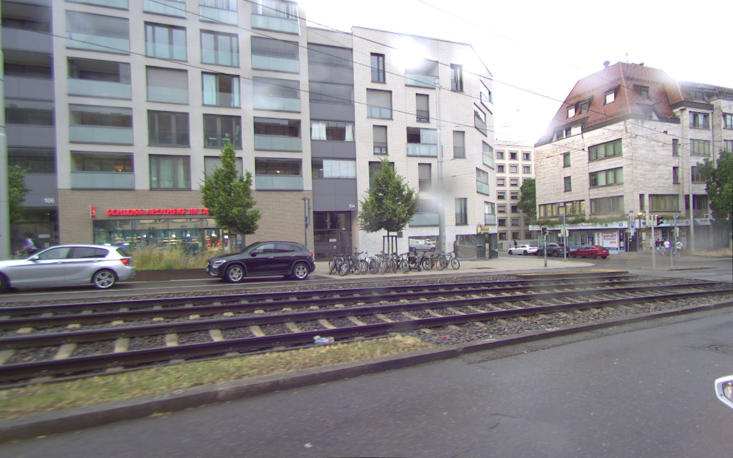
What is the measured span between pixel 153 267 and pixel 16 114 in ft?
69.8

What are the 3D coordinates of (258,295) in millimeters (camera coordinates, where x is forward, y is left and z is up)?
(9932, 2921, -1610)

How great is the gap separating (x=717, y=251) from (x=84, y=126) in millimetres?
56080

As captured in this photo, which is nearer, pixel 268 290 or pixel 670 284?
pixel 268 290

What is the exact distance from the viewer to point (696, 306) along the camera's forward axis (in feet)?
27.8

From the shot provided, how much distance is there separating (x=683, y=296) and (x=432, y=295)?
658 cm

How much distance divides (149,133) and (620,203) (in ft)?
155

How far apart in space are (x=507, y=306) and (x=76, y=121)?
29.3m

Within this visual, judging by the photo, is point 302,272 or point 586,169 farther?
point 586,169

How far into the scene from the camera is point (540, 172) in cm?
5407

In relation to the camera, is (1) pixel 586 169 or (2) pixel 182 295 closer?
(2) pixel 182 295

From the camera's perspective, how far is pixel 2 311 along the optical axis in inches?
293

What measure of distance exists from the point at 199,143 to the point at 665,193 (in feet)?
166

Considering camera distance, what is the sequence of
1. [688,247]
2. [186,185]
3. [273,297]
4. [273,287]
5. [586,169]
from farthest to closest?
[586,169], [688,247], [186,185], [273,287], [273,297]

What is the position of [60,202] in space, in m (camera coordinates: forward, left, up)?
(23.49, 19.32, 1.76)

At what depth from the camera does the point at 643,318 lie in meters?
7.06

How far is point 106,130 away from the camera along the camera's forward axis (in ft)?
79.8

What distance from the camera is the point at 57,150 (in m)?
23.5

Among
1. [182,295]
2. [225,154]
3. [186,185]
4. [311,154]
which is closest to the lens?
[182,295]

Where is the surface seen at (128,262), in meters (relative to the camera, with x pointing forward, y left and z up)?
(13.07, 8.37, -1.03)

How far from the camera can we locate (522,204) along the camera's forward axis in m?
76.3

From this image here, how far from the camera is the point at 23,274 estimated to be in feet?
37.4

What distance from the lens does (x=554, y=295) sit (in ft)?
36.8
